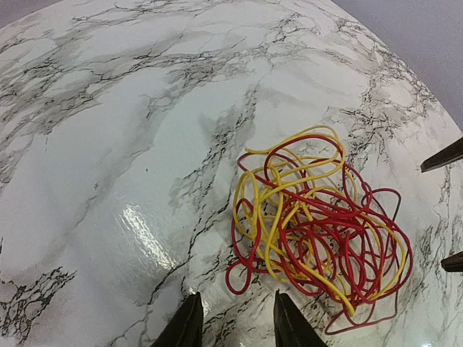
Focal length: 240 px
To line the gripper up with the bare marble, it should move 7.7 centimetres left and 7.0 centimetres up.
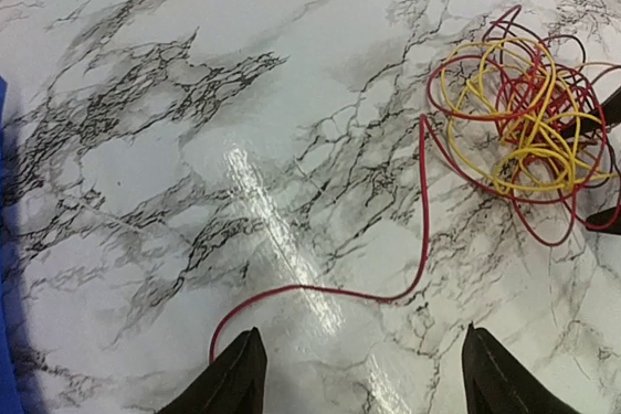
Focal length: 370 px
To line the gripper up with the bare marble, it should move 8.1 centimetres left and 6.1 centimetres up.
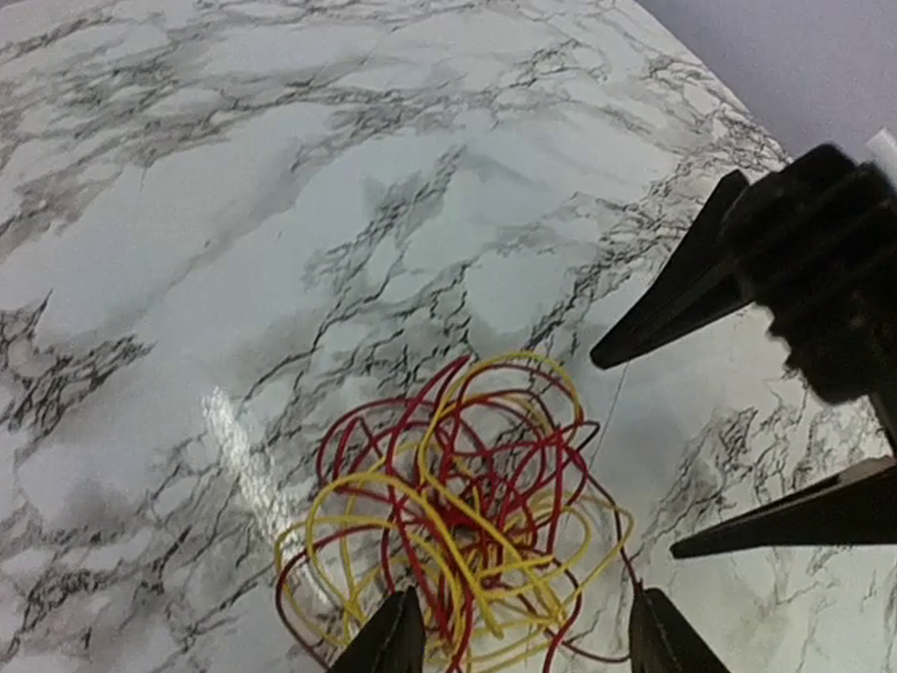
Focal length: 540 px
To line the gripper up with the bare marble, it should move 11.1 centimetres left and 5.5 centimetres up.
